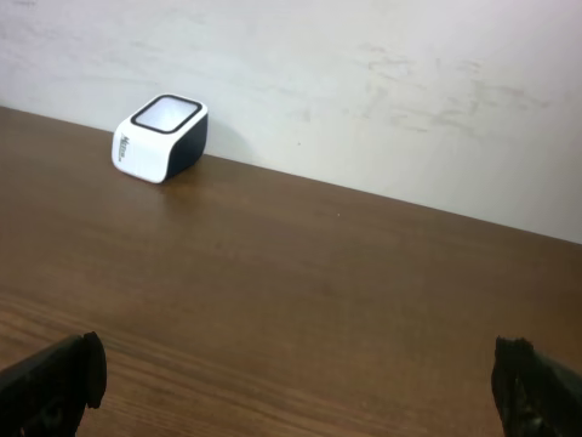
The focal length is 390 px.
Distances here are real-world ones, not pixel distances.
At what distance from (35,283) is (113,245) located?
80mm

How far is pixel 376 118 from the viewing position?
579mm

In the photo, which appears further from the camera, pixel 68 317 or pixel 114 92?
pixel 114 92

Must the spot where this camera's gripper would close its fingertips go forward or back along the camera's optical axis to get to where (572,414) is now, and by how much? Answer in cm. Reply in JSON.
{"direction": "back", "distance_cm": 2.7}

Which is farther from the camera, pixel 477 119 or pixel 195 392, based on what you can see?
pixel 477 119

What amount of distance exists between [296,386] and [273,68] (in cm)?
44.4

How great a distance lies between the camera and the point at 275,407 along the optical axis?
0.899 feet

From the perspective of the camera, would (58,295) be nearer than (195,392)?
No

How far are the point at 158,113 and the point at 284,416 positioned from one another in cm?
43.8

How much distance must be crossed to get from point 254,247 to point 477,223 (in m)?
0.37

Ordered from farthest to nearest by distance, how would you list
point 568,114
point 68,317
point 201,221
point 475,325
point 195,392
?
1. point 568,114
2. point 201,221
3. point 475,325
4. point 68,317
5. point 195,392

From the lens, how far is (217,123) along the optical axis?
2.043 feet

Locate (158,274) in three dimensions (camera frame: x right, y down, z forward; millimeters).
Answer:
(-126, 53, 372)

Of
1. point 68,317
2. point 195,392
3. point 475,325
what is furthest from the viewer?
point 475,325

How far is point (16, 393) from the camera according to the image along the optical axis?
7.0cm

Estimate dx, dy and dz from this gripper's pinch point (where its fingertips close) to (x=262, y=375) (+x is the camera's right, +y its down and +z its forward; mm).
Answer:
(-20, 83, 200)

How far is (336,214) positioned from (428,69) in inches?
9.27

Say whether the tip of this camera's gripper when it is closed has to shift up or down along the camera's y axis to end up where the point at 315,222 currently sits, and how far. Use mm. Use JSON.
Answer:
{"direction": "up", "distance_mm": 29}

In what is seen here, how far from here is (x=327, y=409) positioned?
0.917ft

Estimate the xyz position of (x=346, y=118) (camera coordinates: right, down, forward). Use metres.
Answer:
(0.082, -0.149, 0.587)

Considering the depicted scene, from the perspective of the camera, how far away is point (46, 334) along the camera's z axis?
0.952 feet

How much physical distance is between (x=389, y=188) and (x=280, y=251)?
0.857ft

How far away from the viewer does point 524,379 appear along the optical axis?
0.08 meters

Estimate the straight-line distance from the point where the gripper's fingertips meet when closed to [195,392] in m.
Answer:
0.21

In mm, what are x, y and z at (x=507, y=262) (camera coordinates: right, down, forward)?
(285, 58, 518)

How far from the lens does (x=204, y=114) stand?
558 millimetres

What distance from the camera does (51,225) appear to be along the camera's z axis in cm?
40.9
